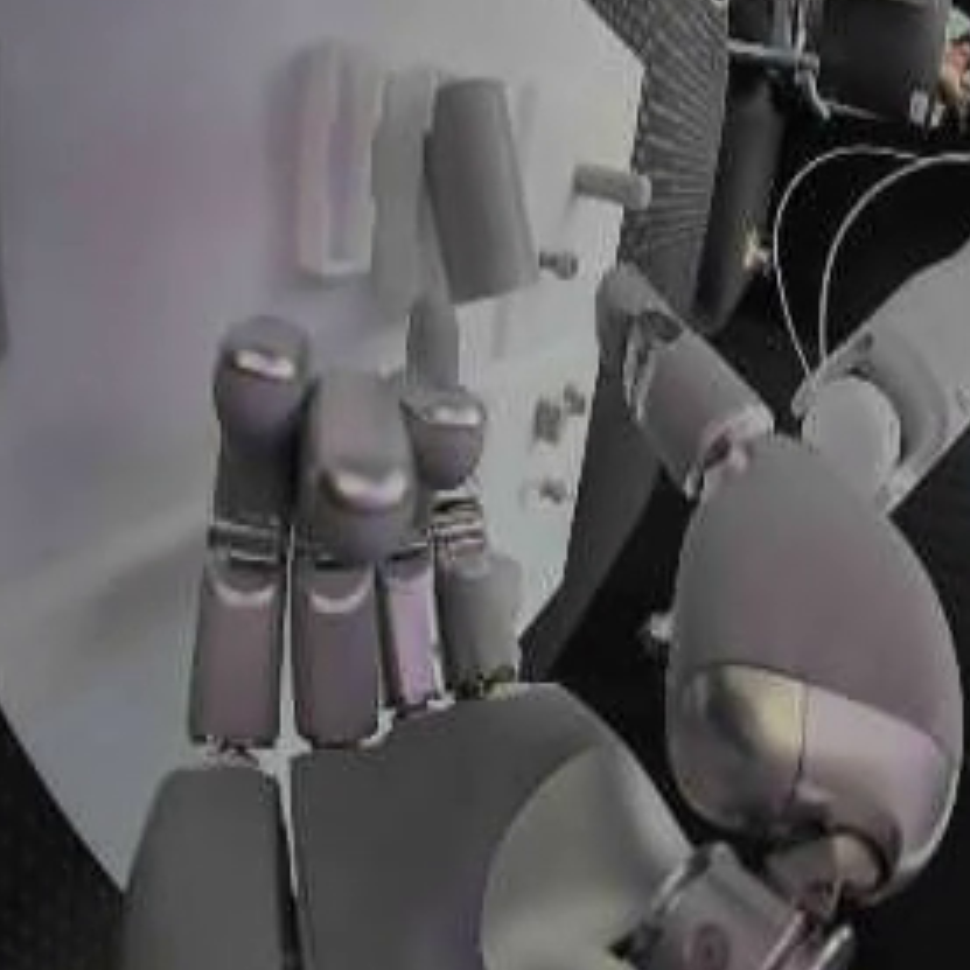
How far away does the bars sit from the point where this was shot? Use m. 0.146
Width of the bars please. Use m. 0.032
